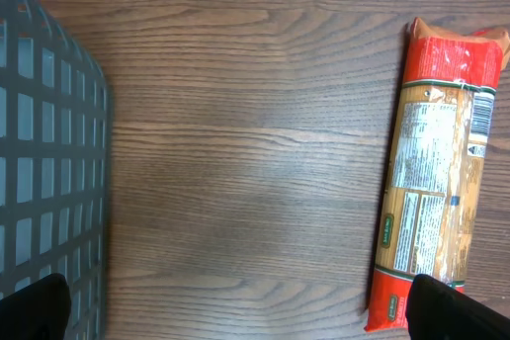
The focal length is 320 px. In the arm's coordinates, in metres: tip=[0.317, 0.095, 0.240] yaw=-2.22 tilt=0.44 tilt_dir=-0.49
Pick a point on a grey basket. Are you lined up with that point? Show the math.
Grey basket: at (12, 118)
Going straight down, the gripper lands at: (249, 206)
Offset right in the picture ≈ -0.139 m
Offset up in the picture ≈ 0.068 m
Picture right, in the arm's axes = (cos(yaw), sin(yaw)) = (cos(-2.22), sin(-2.22)) = (-0.605, -0.797)
Picture up, in the arm's axes = (-sin(yaw), cos(yaw)) = (0.797, -0.605)
Move = offset right × picture right + offset up × picture up = -0.139 × (-0.605, -0.797) + 0.068 × (0.797, -0.605) = (0.138, 0.070) m
Goal = tip + move = (0.317, 0.095) + (0.138, 0.070) = (0.455, 0.165) m
Distance to move = √(0.138² + 0.070²) = 0.155 m
Lined up (within 0.02 m)? 0.155 ≥ 0.02, so no
